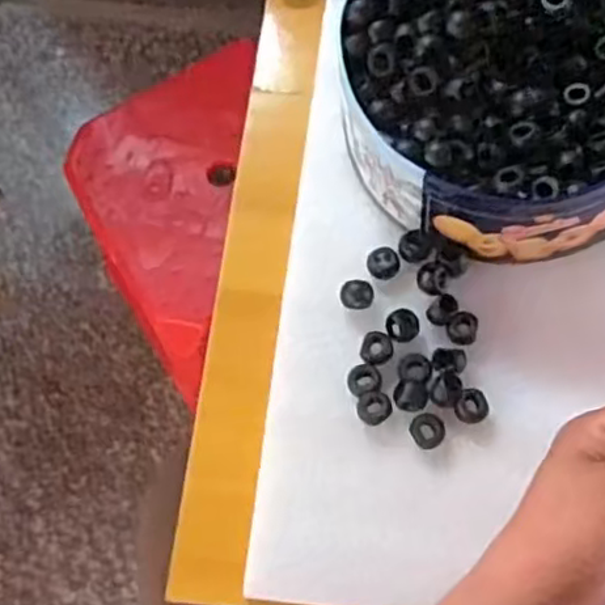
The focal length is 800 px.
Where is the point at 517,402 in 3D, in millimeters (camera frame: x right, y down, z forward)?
(114, 53, 417)

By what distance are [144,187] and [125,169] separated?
0.115 ft

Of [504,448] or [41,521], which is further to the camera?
[41,521]

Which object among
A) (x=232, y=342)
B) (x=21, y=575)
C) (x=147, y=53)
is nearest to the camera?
(x=232, y=342)

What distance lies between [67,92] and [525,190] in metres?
0.916

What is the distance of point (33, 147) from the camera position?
1132 millimetres

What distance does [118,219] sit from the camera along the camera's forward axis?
2.452ft

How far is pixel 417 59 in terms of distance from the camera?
0.399 metres

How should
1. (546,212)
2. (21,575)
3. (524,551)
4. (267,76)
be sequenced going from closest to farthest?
(524,551), (546,212), (267,76), (21,575)

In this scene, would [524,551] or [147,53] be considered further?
[147,53]

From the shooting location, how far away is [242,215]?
0.466 m

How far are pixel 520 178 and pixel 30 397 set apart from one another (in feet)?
2.583

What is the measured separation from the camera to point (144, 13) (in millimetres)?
1190

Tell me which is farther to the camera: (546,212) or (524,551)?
(546,212)

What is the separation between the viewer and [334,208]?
45.5cm

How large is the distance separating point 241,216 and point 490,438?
0.187 meters

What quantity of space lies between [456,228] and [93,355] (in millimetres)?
692

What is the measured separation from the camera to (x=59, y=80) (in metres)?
1.158

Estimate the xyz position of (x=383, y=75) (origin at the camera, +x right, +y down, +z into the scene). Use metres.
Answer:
(0.040, -0.112, 0.401)

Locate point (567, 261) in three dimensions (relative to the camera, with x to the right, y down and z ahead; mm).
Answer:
(147, -23, 437)

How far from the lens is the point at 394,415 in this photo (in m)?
0.414

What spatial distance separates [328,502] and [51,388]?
2.242 feet

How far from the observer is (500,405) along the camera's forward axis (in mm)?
415
